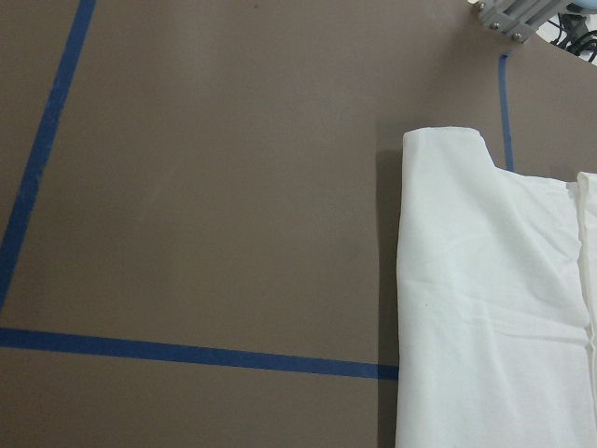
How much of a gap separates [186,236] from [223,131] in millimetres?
85

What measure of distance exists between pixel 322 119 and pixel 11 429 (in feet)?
0.942

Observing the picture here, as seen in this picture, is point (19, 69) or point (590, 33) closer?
point (19, 69)

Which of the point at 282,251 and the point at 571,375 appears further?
the point at 571,375

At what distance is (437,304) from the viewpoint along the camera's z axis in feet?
1.073

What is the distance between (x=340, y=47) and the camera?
0.386 meters

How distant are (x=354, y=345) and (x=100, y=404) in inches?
6.47

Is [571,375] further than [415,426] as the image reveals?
Yes

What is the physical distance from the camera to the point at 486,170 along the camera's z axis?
1.241 ft

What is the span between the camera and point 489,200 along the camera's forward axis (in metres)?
0.376

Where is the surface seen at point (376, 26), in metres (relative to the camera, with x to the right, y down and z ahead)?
(0.074, -0.190, 0.412)

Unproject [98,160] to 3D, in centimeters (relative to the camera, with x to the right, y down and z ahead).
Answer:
(-12.7, -4.2, 27.5)

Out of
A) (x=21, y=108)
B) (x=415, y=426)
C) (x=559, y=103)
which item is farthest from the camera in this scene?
(x=559, y=103)

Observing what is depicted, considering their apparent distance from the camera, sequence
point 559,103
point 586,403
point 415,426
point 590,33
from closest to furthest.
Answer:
1. point 415,426
2. point 586,403
3. point 559,103
4. point 590,33

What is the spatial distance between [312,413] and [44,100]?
10.37 inches

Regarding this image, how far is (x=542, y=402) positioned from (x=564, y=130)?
0.989ft

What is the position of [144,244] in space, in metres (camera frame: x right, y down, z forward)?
(-0.097, 0.011, 0.272)

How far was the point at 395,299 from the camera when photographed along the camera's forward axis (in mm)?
334

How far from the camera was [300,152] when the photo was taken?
33.7 centimetres

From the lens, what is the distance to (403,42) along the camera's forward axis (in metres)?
0.420

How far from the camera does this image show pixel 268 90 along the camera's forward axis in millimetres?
342

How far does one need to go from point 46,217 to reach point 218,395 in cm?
14.7

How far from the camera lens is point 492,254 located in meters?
0.369
